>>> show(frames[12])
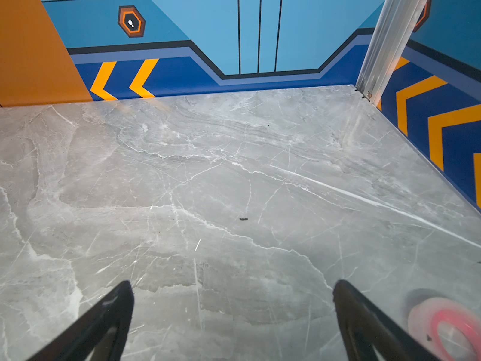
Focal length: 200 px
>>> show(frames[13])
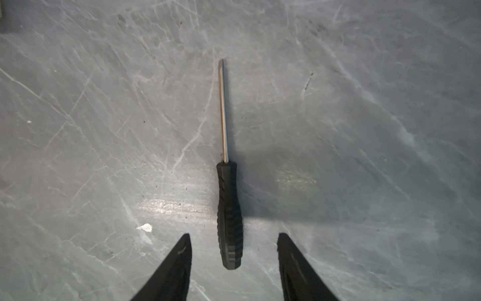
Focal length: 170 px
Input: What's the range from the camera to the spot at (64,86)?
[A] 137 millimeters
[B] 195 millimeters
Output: A
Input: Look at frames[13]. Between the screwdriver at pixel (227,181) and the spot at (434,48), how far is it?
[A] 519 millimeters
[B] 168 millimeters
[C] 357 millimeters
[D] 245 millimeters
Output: B
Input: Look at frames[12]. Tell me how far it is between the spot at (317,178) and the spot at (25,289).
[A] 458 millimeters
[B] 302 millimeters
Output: B
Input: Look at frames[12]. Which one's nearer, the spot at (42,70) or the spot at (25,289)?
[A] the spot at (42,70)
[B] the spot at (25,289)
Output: B
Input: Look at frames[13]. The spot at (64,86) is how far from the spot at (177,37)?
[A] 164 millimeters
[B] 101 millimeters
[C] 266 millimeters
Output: B
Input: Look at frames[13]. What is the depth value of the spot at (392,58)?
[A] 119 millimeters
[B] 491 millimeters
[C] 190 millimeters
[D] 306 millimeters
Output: A
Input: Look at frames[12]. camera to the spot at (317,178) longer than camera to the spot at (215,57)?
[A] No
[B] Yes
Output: A
